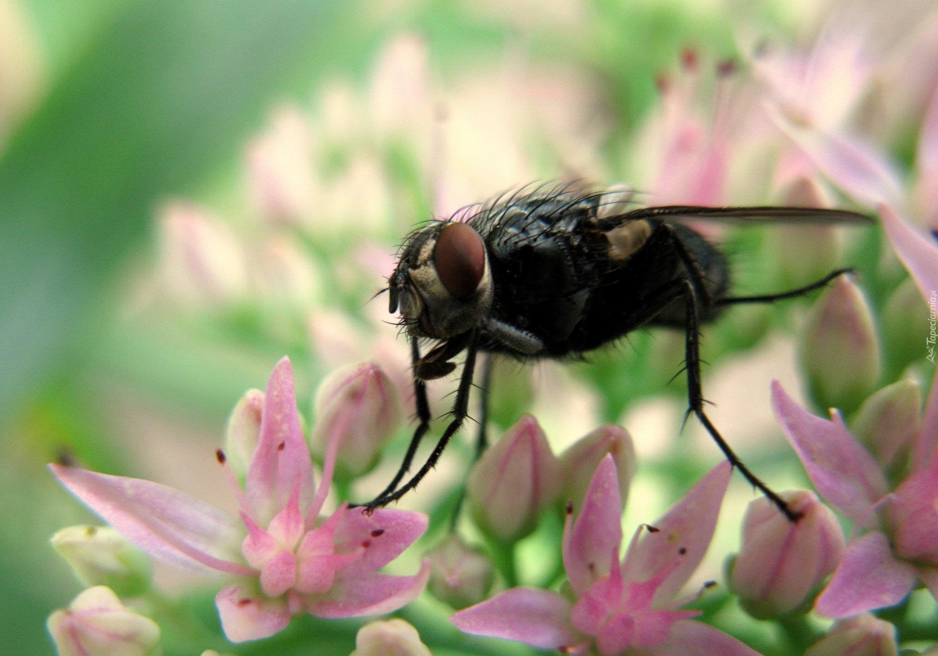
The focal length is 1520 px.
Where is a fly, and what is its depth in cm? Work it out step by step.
Pixel: (564, 292)
Opposite edges: (403, 322), (869, 221)
Apparent size = sqrt((869 - 403)**2 + (322 - 221)**2) = 477 px
True size ~ 1.1 cm
Depth = focal length * true size / apparent size = 1520 * 1.1 / 477 = 3.5 cm
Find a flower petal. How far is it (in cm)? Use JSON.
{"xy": [161, 519], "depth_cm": 3.2}
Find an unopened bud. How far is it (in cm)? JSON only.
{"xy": [841, 347], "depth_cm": 3.7}
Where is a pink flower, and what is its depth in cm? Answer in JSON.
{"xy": [267, 532], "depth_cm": 3.3}
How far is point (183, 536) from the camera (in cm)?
3.3
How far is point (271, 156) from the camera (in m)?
0.048
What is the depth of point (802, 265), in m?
0.041
